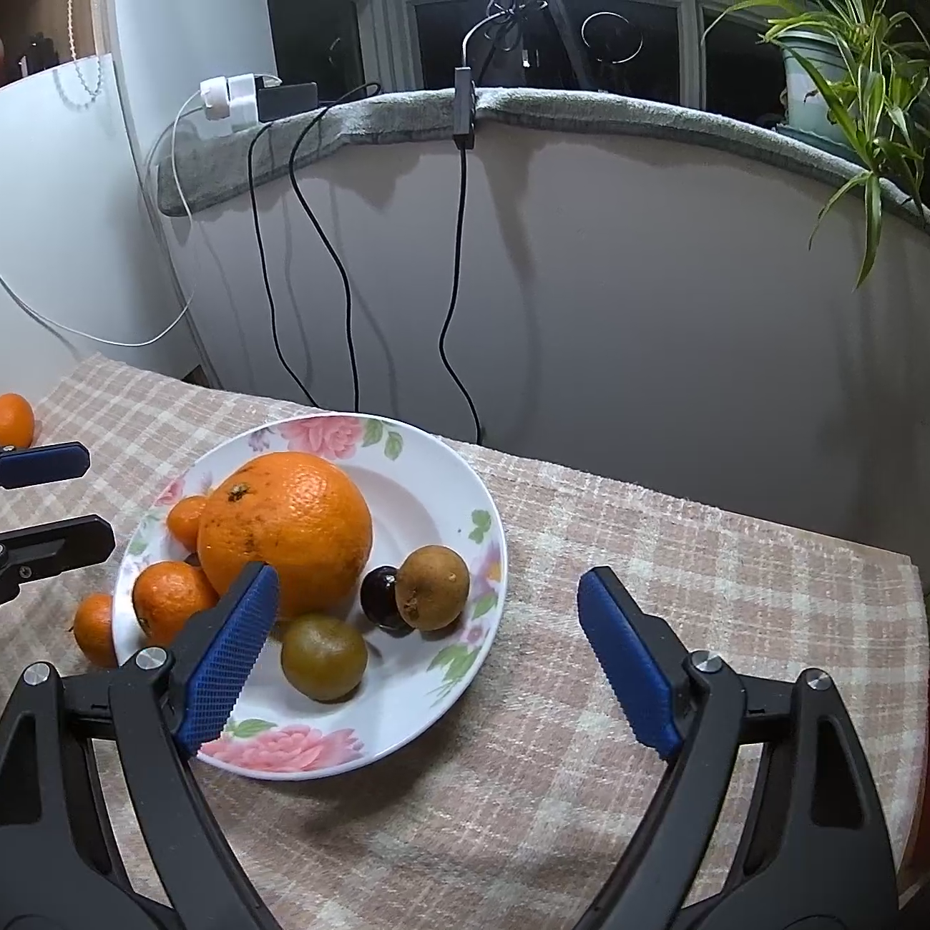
- need width of the brown fruit at x=431, y=582
(A) 0.081m
(B) 0.025m
(C) 0.045m
- B
- depth of the brown fruit at x=431, y=582
(A) 0.058m
(B) 0.091m
(C) 0.142m
(D) 0.223m
- C
